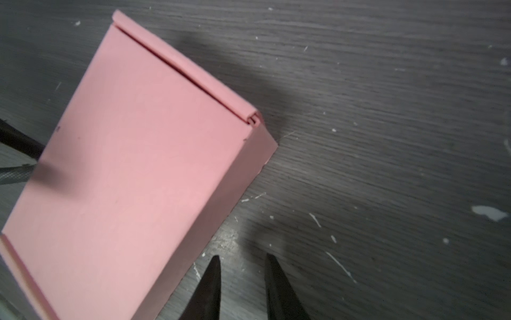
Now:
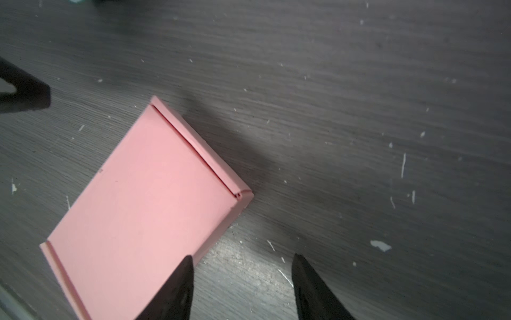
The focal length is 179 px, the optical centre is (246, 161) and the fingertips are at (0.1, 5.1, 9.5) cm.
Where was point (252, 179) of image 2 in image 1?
[285, 131]
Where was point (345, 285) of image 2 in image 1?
[432, 272]
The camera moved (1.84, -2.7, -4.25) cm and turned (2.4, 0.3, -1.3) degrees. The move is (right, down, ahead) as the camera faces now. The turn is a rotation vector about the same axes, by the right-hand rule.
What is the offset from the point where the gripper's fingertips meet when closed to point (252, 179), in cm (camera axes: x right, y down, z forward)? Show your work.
Same point in image 1: (285, 131)
Lens distortion: small
Corrected for the turn = (285, 131) rotated by (-2.4, -0.3, 1.3) degrees = (284, 140)
Disparity in y = 140 - 179 = -39 px
Pixels from centre = 140 - 161 = -21 px
Depth = (focal length × move down - pixels from centre × move ahead) / disparity = (179 × (-2.7) - (-21) × (-4.25)) / (-39) = (-483.3 - 89.25) / (-39) = -572.55 / (-39) = 14.7 cm
Right of the camera = (x - centre x) × depth / focal length = (252 - 246) × 14.7 / 179 = 0.5 cm
Down from the camera = (y - centre y) × depth / focal length = (179 - 161) × 14.7 / 179 = 1.5 cm
From the fingertips = (right, down, depth) - fingertips = (0.5, 1.5, 14.7) - (0.1, 5.1, 9.5) = (0.4, -3.6, 5.2) cm
Between the fingers? no
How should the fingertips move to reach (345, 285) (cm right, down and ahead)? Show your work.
Same point in image 1: (432, 272)
Lens distortion: small
Corrected for the turn = (432, 272) rotated by (-2.4, -0.3, 1.3) degrees = (433, 286)
Disparity in x = 433 - 345 = 88 px
Pixels from centre = 433 - 246 = 187 px
Depth = (focal length × move right - pixels from centre × move ahead) / disparity = (179 × 1.84 - 187 × (-4.25)) / 88 = (329.36 - (-794.75)) / 88 = 1124.11 / 88 = 12.8 cm
Right of the camera ≈ 7.2 cm
Down from the camera ≈ 8.3 cm
From the fingertips = (right, down, depth) - fingertips = (7.2, 8.3, 12.8) - (0.1, 5.1, 9.5) = (7.1, 3.2, 3.3) cm
Between the fingers? no
